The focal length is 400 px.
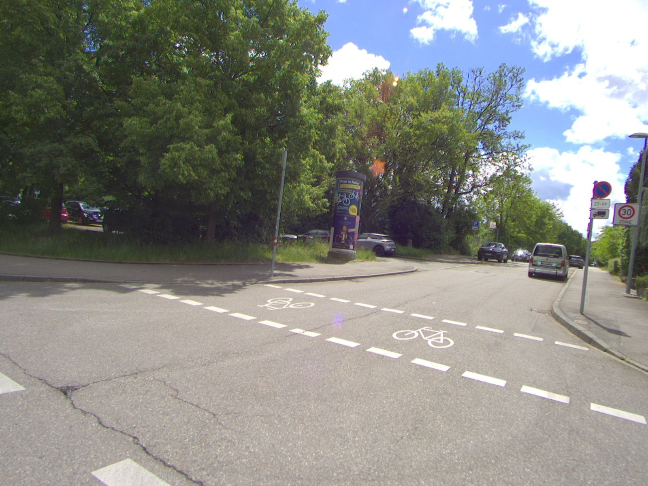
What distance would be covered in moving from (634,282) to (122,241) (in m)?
23.0

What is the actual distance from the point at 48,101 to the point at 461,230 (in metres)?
38.9

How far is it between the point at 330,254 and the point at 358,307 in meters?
13.4

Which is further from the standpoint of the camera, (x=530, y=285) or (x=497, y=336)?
(x=530, y=285)

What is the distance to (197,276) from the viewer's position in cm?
1147

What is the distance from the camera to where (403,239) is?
35.7 m

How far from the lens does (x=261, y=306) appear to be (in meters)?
8.37

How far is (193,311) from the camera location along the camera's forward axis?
742 cm

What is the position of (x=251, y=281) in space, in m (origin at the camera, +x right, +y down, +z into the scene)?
(-2.02, 1.04, 11.29)

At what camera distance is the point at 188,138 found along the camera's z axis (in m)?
13.4

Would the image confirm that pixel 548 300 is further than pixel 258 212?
No

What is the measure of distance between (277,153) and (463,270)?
13.9 meters

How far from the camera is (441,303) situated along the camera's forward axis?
1025cm

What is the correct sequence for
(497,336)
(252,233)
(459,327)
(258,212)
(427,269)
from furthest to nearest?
(427,269) → (252,233) → (258,212) → (459,327) → (497,336)

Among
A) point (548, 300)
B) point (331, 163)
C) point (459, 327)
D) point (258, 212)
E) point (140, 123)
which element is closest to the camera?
point (459, 327)

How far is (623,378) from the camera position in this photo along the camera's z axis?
5.42 meters

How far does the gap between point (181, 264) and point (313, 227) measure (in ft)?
79.6

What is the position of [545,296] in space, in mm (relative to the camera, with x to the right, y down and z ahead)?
(7685, 1785, 13491)

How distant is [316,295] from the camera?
1013 centimetres

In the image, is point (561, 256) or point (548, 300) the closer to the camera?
point (548, 300)

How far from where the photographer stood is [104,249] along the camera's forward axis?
14.1 meters

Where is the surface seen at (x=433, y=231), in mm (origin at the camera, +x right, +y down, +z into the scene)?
(9666, -925, 34984)

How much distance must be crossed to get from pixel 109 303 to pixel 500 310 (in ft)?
29.1
